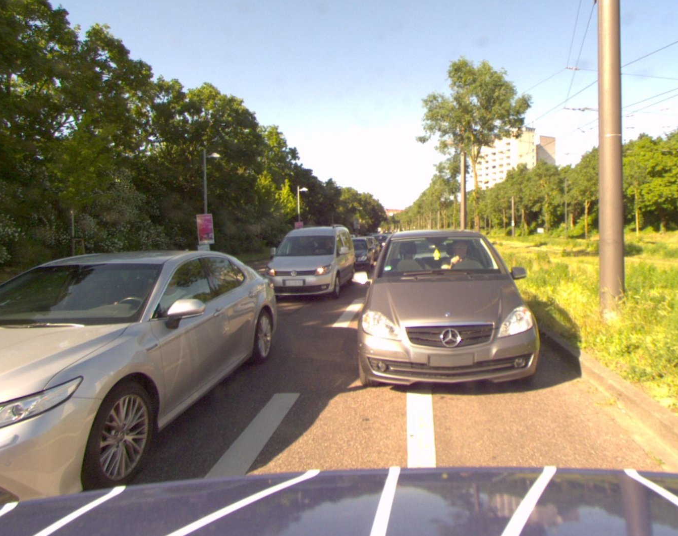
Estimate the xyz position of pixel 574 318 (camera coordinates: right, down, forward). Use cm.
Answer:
(331, 71, 610)

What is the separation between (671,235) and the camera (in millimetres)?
44048

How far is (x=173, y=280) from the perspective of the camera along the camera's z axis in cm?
438

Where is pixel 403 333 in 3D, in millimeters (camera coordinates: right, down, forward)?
(621, 589, 4209)

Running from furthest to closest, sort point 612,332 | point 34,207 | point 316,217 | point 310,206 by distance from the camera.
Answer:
point 316,217
point 310,206
point 34,207
point 612,332

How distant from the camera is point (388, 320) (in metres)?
4.46

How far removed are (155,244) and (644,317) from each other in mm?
25548

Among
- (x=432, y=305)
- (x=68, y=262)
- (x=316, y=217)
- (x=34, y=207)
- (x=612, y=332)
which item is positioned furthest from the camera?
(x=316, y=217)

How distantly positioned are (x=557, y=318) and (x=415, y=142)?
1564 cm

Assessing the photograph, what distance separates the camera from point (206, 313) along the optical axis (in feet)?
15.4

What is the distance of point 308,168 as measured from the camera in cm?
6122

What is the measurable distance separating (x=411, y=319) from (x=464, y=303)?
23.0 inches

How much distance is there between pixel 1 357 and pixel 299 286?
7295mm

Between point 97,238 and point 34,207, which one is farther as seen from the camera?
point 97,238

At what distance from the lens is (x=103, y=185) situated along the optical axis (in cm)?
2472

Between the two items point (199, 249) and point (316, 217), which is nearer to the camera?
point (199, 249)

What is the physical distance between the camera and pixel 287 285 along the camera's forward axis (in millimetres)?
10680

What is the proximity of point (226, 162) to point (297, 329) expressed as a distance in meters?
24.3

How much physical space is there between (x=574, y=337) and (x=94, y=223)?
22834 millimetres

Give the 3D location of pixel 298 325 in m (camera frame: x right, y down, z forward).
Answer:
(-0.69, 1.06, 8.86)

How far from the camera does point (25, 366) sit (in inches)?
126

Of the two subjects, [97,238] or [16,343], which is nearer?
[16,343]

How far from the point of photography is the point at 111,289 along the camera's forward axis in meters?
4.26
